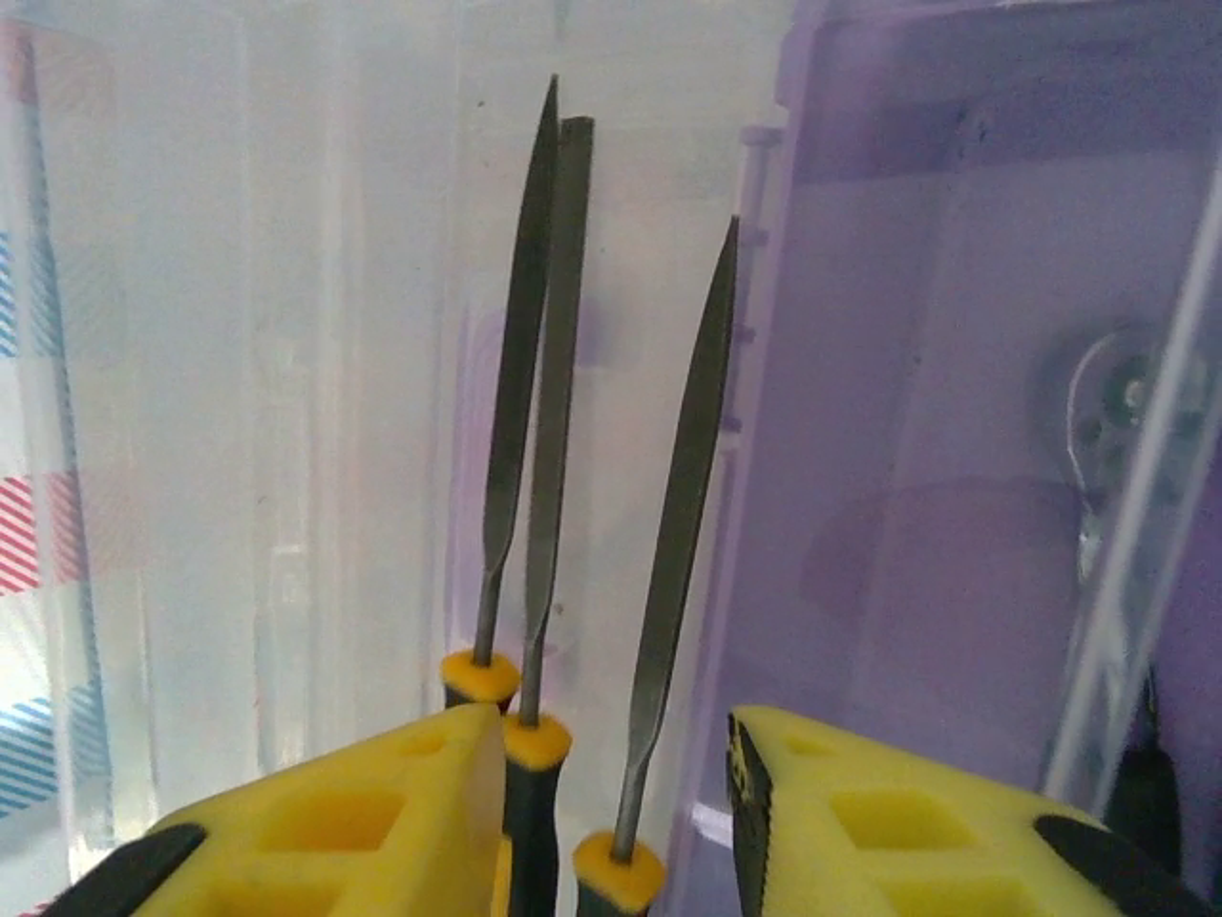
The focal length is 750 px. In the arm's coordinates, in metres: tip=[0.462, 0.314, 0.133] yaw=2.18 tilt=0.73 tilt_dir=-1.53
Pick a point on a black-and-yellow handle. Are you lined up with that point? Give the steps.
Black-and-yellow handle: at (621, 887)
Going straight down, the gripper lands at: (887, 569)
Offset right in the picture ≈ -0.023 m
Offset up in the picture ≈ -0.046 m
Picture right, in the arm's axes = (cos(yaw), sin(yaw)) = (cos(2.18), sin(2.18)) = (-0.572, 0.820)
Picture up, in the arm's axes = (-sin(yaw), cos(yaw)) = (-0.820, -0.572)
Move = offset right × picture right + offset up × picture up = -0.023 × (-0.572, 0.820) + (-0.046) × (-0.820, -0.572) = (0.051, 0.007) m
Goal = tip + move = (0.462, 0.314) + (0.051, 0.007) = (0.513, 0.321) m
Length of the move = √(0.051² + 0.007²) = 0.051 m
Lined up (within 0.02 m)? 0.051 ≥ 0.02, so no
